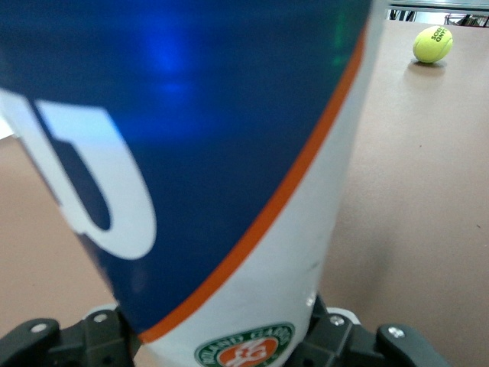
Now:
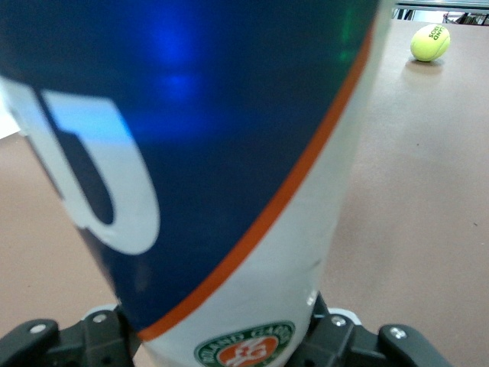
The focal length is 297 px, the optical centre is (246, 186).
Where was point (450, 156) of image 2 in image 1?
[452, 157]
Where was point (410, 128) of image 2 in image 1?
[412, 130]
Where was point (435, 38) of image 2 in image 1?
[438, 40]
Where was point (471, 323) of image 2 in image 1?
[472, 324]
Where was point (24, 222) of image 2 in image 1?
[27, 221]
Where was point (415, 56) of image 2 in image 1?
[417, 58]
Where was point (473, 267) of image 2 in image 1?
[475, 269]
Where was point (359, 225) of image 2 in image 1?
[360, 225]
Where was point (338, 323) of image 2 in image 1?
[336, 323]
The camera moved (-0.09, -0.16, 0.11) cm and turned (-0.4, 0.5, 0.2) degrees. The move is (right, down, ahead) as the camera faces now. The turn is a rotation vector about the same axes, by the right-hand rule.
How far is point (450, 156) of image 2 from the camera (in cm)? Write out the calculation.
In image 1: (452, 157)
Lens distortion: small
Corrected for the turn = (452, 157) rotated by (0.4, -0.5, -0.2) degrees = (448, 154)
Parallax in x = 448 - 450 = -2 px, too small to triangulate
Estimated depth ~ 36.1 cm
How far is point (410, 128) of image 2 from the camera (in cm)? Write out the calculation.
In image 1: (412, 130)
Lens distortion: small
Corrected for the turn = (412, 130) rotated by (0.4, -0.5, -0.2) degrees = (409, 128)
Parallax in x = 409 - 410 = -1 px, too small to triangulate
Estimated depth ~ 41.5 cm
